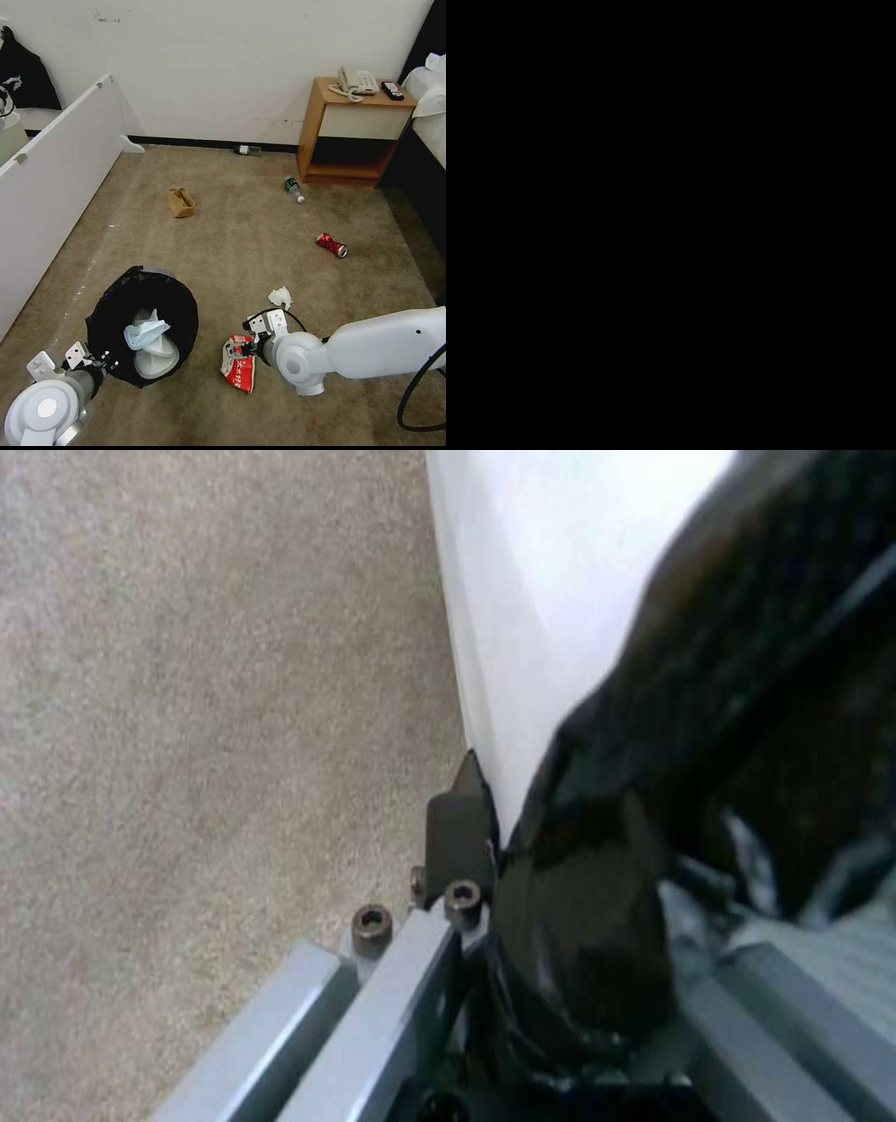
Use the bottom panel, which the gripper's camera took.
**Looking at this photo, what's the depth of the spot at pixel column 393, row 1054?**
Around 2.7 in

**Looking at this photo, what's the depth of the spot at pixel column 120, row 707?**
Around 9.4 in

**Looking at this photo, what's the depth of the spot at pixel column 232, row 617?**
Around 10.3 in

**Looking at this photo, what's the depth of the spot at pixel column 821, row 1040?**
Around 2.7 in

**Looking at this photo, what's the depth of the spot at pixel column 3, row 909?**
Around 8.7 in

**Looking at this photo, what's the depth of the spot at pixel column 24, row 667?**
Around 8.8 in

